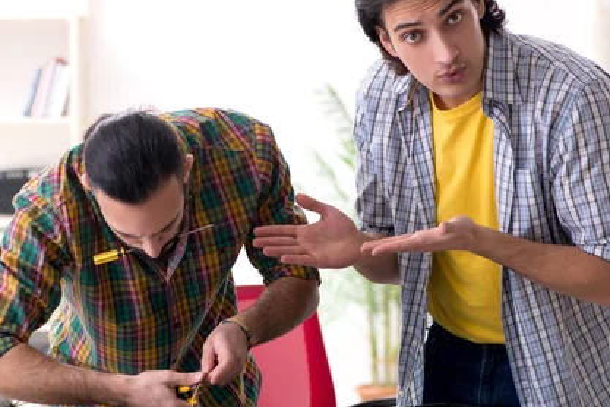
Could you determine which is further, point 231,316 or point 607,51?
point 607,51

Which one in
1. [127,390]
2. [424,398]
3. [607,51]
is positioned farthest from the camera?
[607,51]

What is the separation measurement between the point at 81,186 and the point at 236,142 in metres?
0.34

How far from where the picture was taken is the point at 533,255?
1895 mm

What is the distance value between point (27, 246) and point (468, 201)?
0.81 metres

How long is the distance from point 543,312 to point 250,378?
586mm

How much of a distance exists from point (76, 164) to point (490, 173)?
0.74 m

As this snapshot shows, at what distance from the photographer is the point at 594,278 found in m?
1.89

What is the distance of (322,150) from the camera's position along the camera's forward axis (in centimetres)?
512

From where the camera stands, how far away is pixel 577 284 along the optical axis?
1889mm

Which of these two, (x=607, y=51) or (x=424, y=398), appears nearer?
(x=424, y=398)

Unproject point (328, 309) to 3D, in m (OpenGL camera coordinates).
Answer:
(0.10, -0.47, -4.97)

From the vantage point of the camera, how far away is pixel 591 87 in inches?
74.8

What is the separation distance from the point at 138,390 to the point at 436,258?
2.15 ft

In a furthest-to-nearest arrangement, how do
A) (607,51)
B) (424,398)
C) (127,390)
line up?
(607,51) > (424,398) > (127,390)

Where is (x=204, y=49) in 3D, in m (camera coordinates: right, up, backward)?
(-0.47, 0.71, -5.14)

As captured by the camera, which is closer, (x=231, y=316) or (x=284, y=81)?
(x=231, y=316)

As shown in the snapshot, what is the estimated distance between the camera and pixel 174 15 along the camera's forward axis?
5.13 metres

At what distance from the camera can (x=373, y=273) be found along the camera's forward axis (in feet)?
7.25

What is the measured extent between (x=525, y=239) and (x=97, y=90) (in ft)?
11.6

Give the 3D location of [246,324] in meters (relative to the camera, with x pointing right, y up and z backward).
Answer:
(-0.11, -0.22, -2.02)

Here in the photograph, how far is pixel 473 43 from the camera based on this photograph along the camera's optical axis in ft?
6.53

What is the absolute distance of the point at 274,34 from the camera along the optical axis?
5139 millimetres
